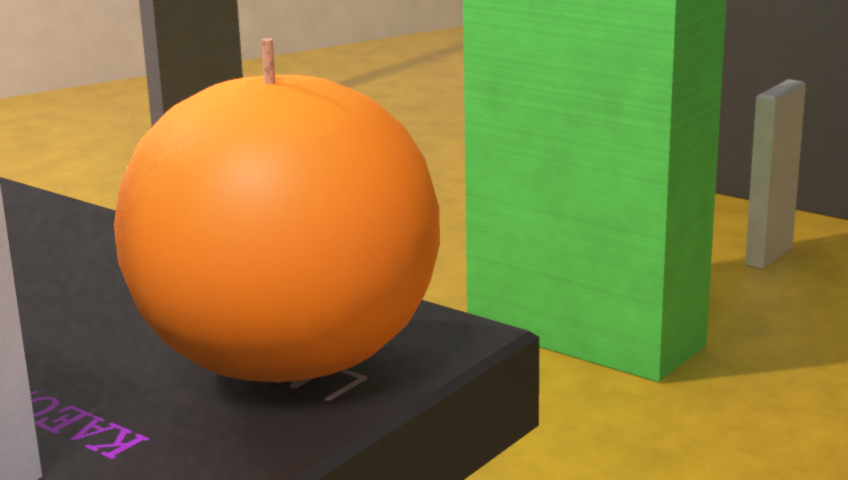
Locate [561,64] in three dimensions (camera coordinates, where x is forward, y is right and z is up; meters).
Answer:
(1.791, 0.180, 0.230)

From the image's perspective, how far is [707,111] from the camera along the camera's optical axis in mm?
1795

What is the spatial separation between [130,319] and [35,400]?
0.047m

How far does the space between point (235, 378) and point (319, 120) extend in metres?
0.071

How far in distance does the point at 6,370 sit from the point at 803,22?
2.234 meters

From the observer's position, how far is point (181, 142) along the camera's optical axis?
0.300 meters

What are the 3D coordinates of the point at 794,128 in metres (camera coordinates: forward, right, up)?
(2.189, 0.593, 0.178)

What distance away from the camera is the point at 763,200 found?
7.118ft

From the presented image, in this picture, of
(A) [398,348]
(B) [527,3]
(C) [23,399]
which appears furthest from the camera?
(B) [527,3]

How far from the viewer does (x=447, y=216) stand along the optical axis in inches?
97.55

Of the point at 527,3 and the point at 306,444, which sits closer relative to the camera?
the point at 306,444

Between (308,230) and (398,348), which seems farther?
(398,348)

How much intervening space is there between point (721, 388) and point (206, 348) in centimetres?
160.4

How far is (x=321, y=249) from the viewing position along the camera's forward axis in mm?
292

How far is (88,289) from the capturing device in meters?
0.385

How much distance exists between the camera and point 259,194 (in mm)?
290

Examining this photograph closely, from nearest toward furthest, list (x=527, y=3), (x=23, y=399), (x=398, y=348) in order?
(x=23, y=399) → (x=398, y=348) → (x=527, y=3)

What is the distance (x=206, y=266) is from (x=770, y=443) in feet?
4.934

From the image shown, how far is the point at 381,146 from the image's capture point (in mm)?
305

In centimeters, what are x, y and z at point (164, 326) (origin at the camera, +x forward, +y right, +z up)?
(30.7, -5.8, -1.9)

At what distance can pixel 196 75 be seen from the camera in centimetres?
295.2

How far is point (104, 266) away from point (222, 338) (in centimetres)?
11.4

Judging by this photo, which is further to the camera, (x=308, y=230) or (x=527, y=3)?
(x=527, y=3)
